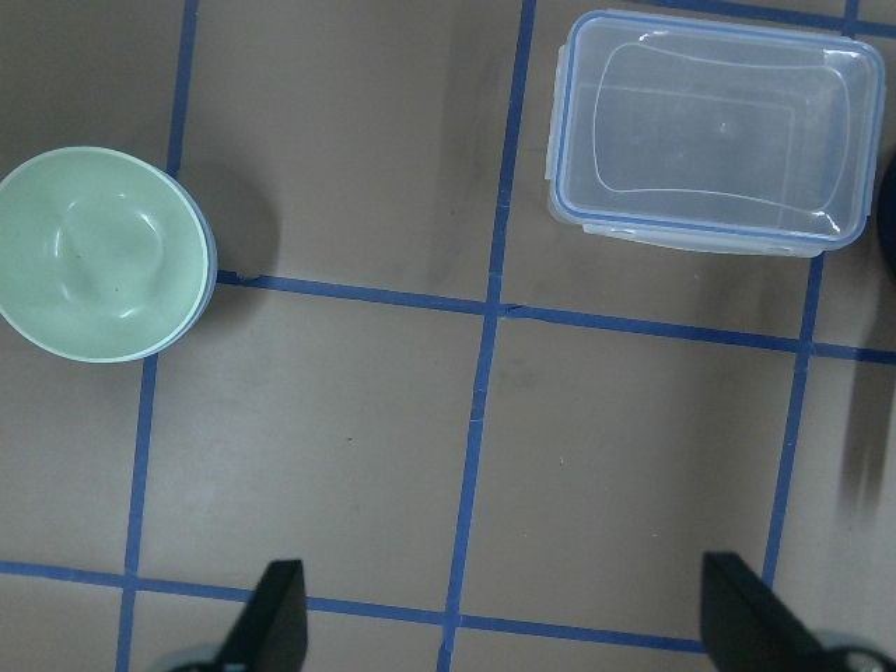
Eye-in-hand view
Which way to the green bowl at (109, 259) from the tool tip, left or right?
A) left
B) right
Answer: A) left
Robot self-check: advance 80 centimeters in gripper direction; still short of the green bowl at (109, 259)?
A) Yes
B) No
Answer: B) No
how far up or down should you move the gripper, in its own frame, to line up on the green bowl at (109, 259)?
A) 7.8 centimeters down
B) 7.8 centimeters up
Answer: B) 7.8 centimeters up
